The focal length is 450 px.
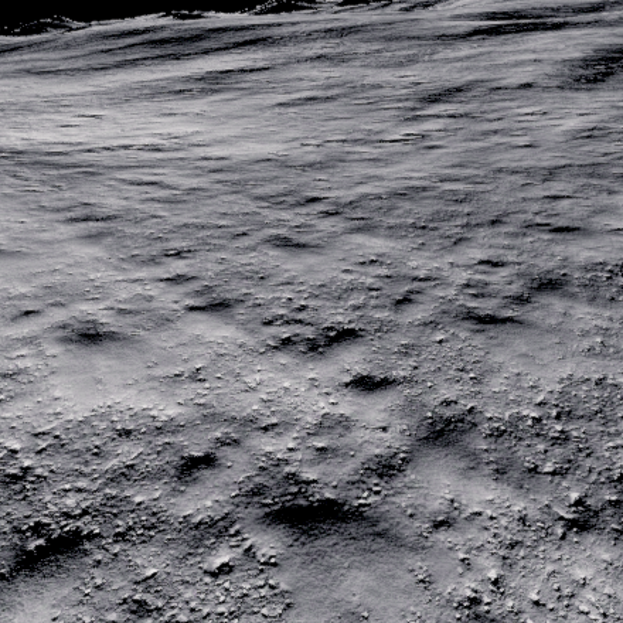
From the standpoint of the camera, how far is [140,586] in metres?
4.18

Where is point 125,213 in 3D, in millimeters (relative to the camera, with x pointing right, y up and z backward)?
(-4459, 2432, -11057)

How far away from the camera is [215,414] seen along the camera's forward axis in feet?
18.6

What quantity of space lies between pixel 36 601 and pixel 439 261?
7.44 m

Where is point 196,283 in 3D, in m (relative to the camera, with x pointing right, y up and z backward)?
(-2.04, 0.54, -8.25)

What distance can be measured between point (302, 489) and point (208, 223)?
7195 millimetres

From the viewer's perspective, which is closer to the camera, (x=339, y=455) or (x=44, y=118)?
(x=339, y=455)

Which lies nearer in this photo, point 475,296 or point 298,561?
point 298,561

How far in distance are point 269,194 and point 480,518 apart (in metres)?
9.57

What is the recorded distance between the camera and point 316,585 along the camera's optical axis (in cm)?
417

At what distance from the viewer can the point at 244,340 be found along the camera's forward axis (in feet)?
22.7

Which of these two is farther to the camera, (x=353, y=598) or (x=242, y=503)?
(x=242, y=503)

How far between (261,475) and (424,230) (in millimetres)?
6765

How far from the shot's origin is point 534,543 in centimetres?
443

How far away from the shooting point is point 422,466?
16.8 feet

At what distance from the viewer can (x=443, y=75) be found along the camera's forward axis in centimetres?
2730

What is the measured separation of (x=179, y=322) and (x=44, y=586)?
12.3ft

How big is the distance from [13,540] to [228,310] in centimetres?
392

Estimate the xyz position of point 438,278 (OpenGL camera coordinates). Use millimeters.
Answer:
(2362, 647, -8233)

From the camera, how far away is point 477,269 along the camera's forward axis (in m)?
8.47

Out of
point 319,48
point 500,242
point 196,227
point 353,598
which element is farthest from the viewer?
point 319,48

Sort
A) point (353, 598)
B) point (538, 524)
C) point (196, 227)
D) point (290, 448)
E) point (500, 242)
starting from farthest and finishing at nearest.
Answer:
point (196, 227) → point (500, 242) → point (290, 448) → point (538, 524) → point (353, 598)

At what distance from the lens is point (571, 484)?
16.0 ft
